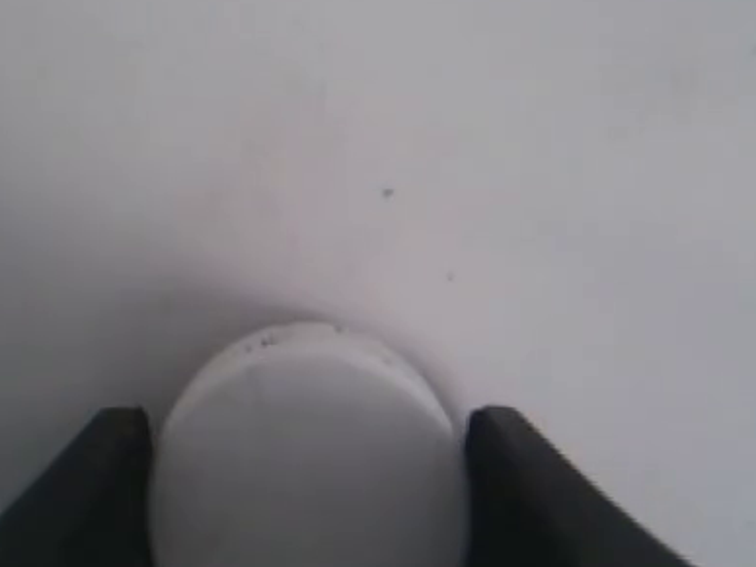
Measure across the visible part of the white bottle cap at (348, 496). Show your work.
Real span ≈ 3.4 cm
Edges: (151, 496), (464, 496)
Span in the image = 464 − 151 = 313 px
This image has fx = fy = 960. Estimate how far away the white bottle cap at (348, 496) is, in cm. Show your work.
Distance from the camera = focal length × real span / span in the image = 960 × 3.4 / 313 = 10.4 cm
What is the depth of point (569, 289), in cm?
12.3
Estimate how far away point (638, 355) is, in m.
0.123
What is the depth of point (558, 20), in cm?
12.3
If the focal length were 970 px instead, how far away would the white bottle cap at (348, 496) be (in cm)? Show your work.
Distance from the camera = focal length × real span / span in the image = 970 × 3.4 / 313 = 10.5 cm
